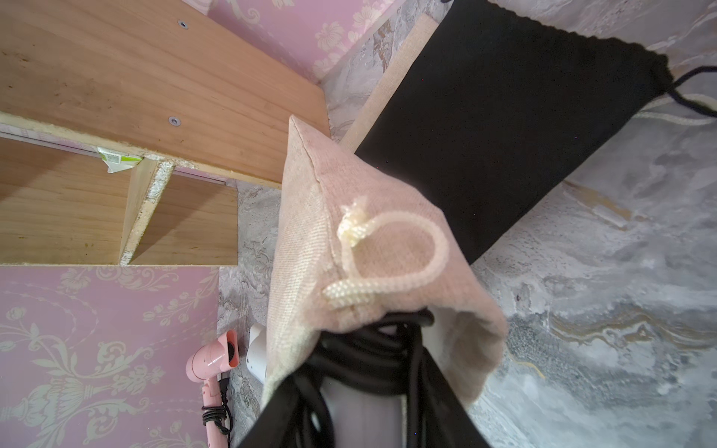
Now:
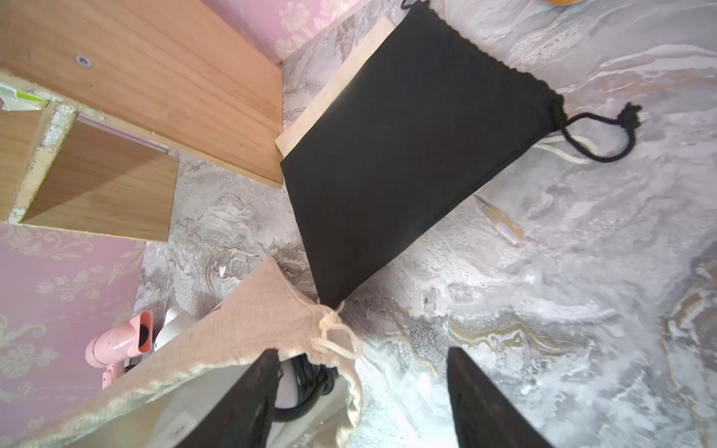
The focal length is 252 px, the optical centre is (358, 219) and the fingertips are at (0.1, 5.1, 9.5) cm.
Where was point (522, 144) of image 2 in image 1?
[620, 116]
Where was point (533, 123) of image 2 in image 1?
[631, 91]
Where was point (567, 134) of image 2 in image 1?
[676, 95]
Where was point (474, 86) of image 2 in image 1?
[545, 64]
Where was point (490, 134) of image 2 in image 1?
[576, 113]
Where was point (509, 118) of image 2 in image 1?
[597, 92]
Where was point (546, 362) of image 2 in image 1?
[687, 356]
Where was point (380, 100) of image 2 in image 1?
[434, 99]
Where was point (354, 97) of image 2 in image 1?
[407, 101]
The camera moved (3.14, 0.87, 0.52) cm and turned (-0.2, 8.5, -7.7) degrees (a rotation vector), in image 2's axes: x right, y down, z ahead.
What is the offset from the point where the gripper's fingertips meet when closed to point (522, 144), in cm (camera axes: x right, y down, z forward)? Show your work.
In image 1: (620, 116)
Lens distortion: small
Corrected for the turn = (620, 116) rotated by (0.2, -8.5, 7.7) degrees = (562, 157)
Shift in x = 562 - 522 = 40 px
Pixels from centre = 562 - 358 = 204 px
Depth = (focal length · move right - pixels from centre · move ahead) / shift = (252 · 3.14 - 204 · 0.52) / 40 = (791.28 - 106.08) / 40 = 685.2 / 40 = 17.1 cm
Right of the camera ≈ 11.1 cm
Down from the camera ≈ -4.8 cm
Offset = (right, down, depth) - fingertips = (11.1, -4.8, 17.1) - (0.1, 5.1, 9.5) = (11.0, -9.9, 7.6) cm
Between the fingers? no
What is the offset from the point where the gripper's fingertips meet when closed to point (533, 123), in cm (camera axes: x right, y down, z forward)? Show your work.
In image 1: (631, 91)
Lens distortion: small
Corrected for the turn = (631, 91) rotated by (0.2, -8.5, 7.7) degrees = (573, 138)
Shift in x = 573 - 533 = 40 px
Pixels from centre = 573 - 358 = 215 px
Depth = (focal length · move right - pixels from centre · move ahead) / shift = (252 · 3.14 - 215 · 0.52) / 40 = (791.28 - 111.8) / 40 = 679.48 / 40 = 17.0 cm
Right of the camera ≈ 11.8 cm
Down from the camera ≈ -6.1 cm
Offset = (right, down, depth) - fingertips = (11.8, -6.1, 17.0) - (0.1, 5.1, 9.5) = (11.7, -11.2, 7.5) cm
Between the fingers? no
